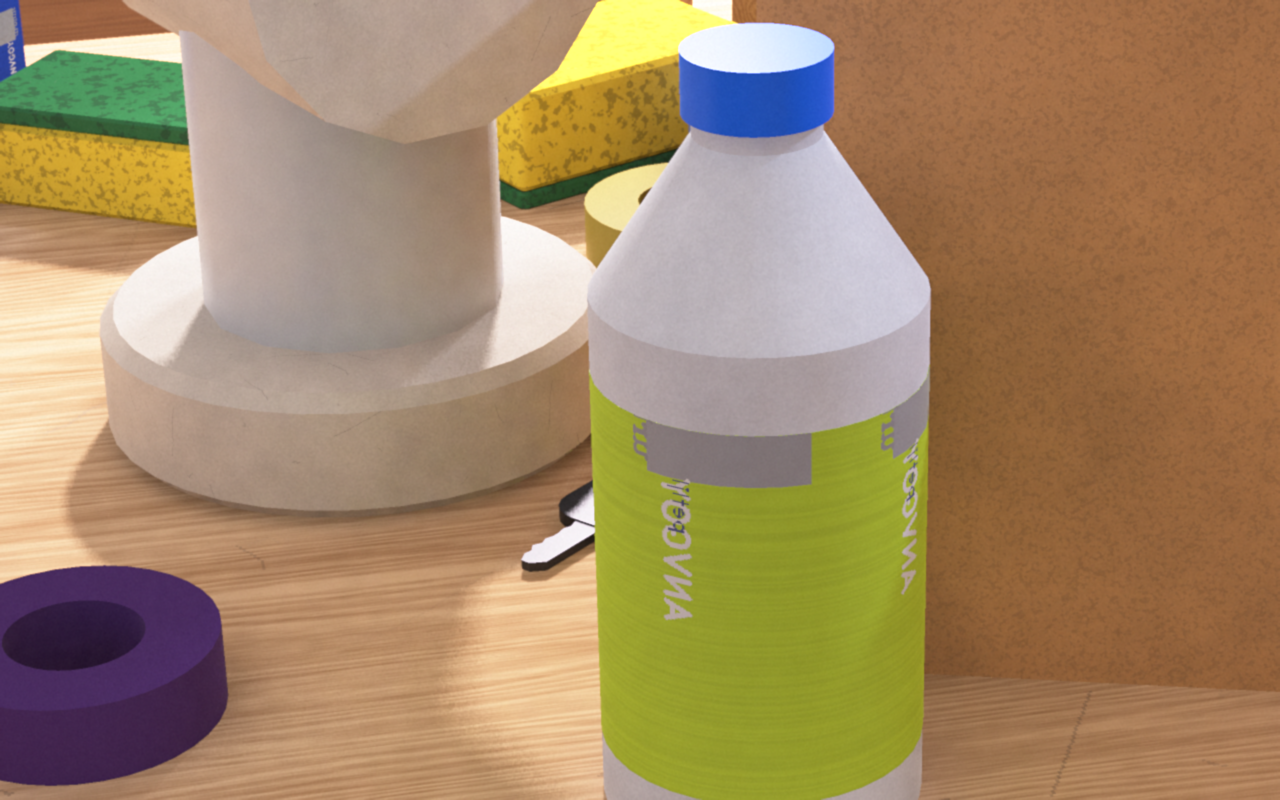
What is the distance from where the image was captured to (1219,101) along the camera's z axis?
2.046 feet

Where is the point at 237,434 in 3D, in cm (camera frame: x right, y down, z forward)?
(-10.1, 0.9, 76.0)

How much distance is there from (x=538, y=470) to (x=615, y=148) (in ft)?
0.693

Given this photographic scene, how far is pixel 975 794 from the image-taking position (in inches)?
25.38

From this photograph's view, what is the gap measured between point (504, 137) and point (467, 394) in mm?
211

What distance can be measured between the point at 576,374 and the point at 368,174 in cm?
7.8

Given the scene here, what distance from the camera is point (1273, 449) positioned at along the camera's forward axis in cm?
65.5

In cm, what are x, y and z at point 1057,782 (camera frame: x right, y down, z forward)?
(9.0, 8.2, 64.8)

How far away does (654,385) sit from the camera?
583 mm

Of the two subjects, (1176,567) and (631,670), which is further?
(1176,567)

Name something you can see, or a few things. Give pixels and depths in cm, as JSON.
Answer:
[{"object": "bottle", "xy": [760, 453], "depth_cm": 58.1}]

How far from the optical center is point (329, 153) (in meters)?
0.754

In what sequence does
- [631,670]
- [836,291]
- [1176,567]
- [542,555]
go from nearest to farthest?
1. [836,291]
2. [631,670]
3. [1176,567]
4. [542,555]

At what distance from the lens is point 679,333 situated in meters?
0.577

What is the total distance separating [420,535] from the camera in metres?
0.759

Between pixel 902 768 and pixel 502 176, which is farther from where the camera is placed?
pixel 502 176

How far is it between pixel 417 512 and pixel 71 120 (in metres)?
0.246

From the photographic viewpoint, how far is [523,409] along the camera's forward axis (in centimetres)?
77.2
